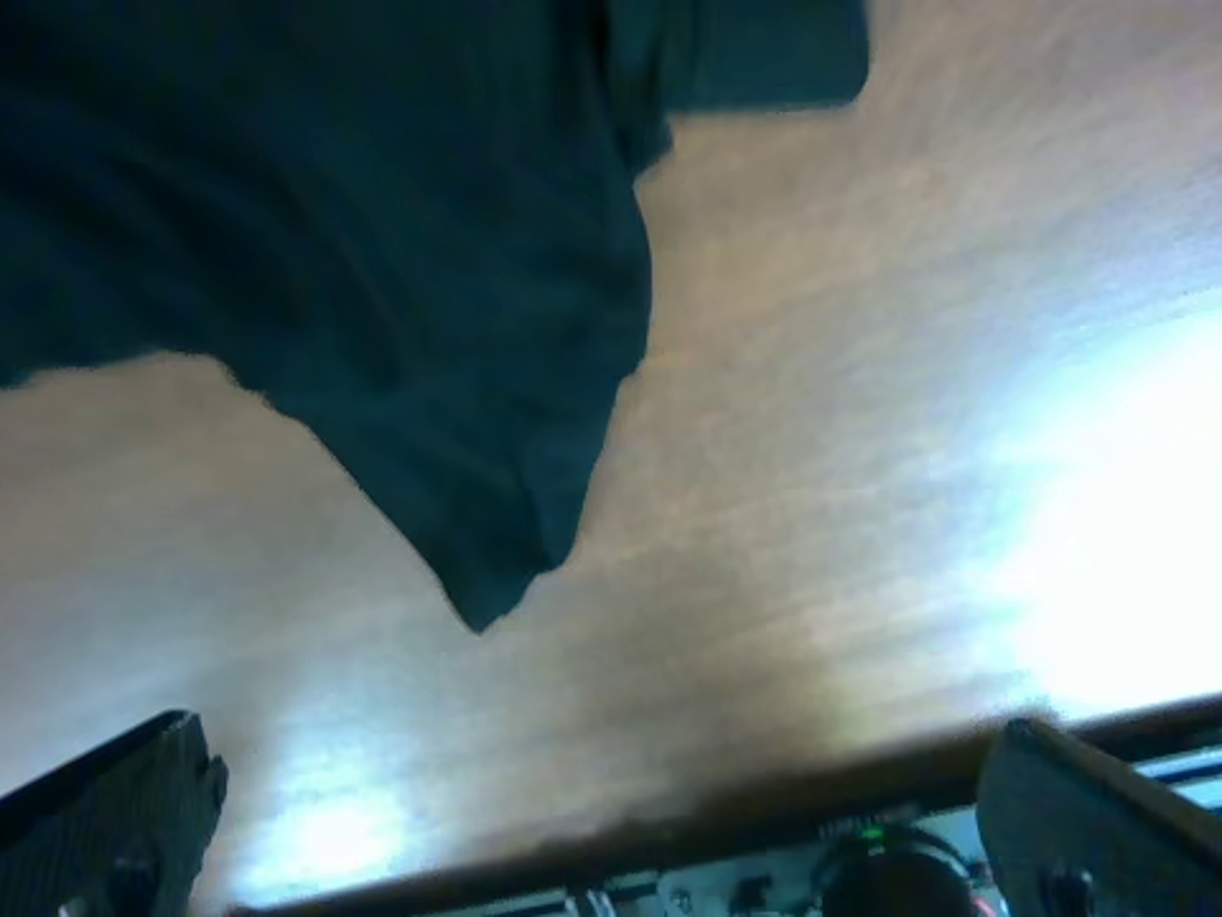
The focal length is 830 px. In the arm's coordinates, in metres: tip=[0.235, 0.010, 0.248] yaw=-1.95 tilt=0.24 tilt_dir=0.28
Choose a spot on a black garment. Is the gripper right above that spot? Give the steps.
Black garment: at (288, 187)
Where the gripper would land: (692, 396)
Offset right in the picture ≈ -0.166 m
Offset up in the picture ≈ 0.084 m
Picture right, in the arm's axes = (cos(yaw), sin(yaw)) = (cos(-1.95), sin(-1.95)) = (-0.370, -0.929)
Picture up, in the arm's axes = (-sin(yaw), cos(yaw)) = (0.929, -0.370)
Move = offset right × picture right + offset up × picture up = -0.166 × (-0.370, -0.929) + 0.084 × (0.929, -0.370) = (0.139, 0.123) m
Target = tip + move = (0.235, 0.010) + (0.139, 0.123) = (0.374, 0.133) m
Distance to move = √(0.139² + 0.123²) = 0.186 m
Lined up (within 0.02 m)? 0.186 ≥ 0.02, so no
